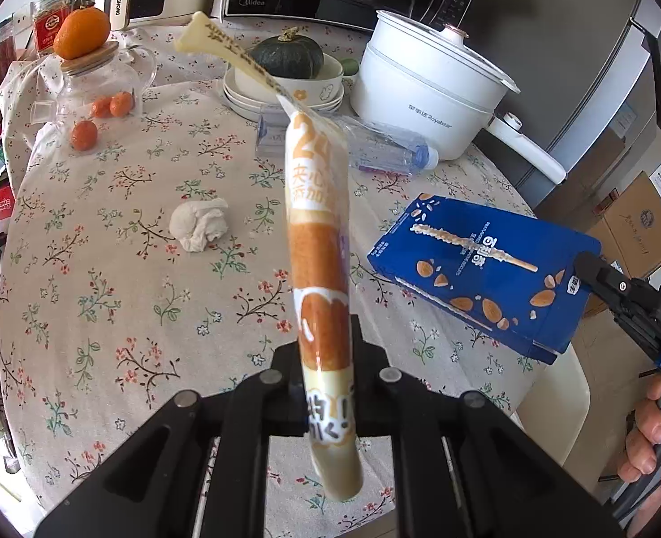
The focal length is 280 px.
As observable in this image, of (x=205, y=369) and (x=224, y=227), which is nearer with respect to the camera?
(x=205, y=369)

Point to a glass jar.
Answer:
(99, 88)

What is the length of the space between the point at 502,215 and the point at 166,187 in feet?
1.02

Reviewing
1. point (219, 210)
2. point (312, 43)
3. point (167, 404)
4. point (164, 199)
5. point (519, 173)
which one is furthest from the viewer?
point (519, 173)

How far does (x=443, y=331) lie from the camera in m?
0.24

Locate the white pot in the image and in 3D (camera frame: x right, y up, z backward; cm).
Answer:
(430, 92), at (12.6, 21.8, -27.6)

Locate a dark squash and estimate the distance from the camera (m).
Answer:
(287, 56), 0.258 m

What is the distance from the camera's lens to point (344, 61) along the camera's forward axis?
343 mm

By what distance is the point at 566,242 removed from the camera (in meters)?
0.14

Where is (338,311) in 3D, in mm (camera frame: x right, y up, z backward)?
(2, -11, -70)

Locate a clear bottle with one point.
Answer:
[386,148]

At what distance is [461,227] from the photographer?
201mm

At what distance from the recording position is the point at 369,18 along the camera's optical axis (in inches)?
13.34

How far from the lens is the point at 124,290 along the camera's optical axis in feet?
0.59

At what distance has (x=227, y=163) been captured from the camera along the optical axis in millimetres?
273

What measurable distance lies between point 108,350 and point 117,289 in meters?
0.05

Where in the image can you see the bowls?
[291, 87]

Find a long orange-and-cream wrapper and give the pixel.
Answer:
(318, 249)

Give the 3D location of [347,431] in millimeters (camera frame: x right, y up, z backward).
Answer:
(4, -42, -63)

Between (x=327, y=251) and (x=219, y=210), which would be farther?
(x=219, y=210)

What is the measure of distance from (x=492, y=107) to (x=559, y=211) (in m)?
0.53

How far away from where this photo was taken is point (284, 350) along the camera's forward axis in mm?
93

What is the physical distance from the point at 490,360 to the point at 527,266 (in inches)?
5.19
